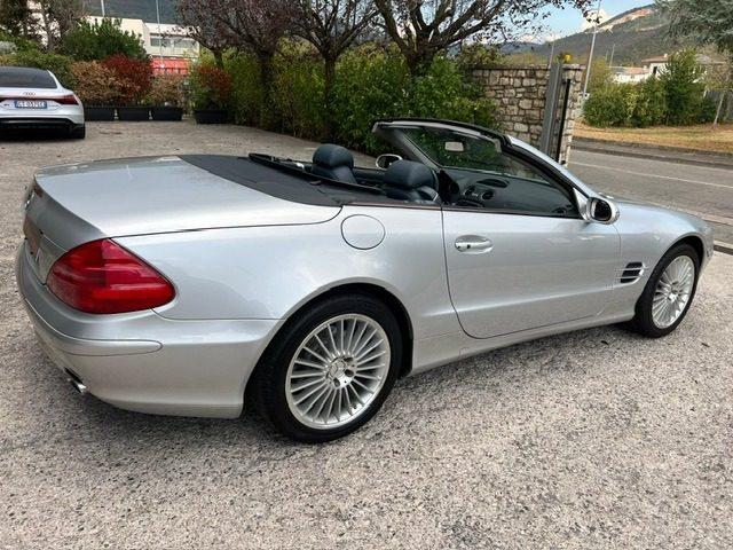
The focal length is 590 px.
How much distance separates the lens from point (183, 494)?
2205 mm

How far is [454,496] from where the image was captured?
2279 millimetres

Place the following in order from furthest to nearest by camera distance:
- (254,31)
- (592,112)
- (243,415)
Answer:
1. (592,112)
2. (254,31)
3. (243,415)

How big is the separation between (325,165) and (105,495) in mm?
1891

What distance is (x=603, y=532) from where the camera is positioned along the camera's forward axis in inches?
84.4

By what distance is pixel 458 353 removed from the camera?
9.39ft

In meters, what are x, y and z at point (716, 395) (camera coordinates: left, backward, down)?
(-1.90, -3.17, 0.66)

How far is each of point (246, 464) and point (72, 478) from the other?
65 centimetres

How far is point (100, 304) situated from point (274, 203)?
74cm

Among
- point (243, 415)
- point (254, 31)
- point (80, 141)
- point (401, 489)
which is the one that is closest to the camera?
point (401, 489)

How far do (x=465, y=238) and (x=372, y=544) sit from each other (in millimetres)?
1360

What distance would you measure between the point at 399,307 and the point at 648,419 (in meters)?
1.41

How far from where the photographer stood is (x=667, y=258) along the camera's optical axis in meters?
3.70

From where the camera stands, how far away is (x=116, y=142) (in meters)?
12.4

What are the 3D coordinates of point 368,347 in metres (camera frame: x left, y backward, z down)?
(-0.01, -2.54, 0.32)

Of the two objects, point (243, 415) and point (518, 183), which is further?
point (518, 183)

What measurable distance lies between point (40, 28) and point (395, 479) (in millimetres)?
31593

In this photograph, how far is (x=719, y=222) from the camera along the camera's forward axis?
26.2 feet

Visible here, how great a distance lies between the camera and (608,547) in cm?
207

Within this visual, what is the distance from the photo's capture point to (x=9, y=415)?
2.61m

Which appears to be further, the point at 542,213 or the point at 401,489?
the point at 542,213

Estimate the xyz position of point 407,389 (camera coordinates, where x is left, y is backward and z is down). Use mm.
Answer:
(-214, -3084, 601)
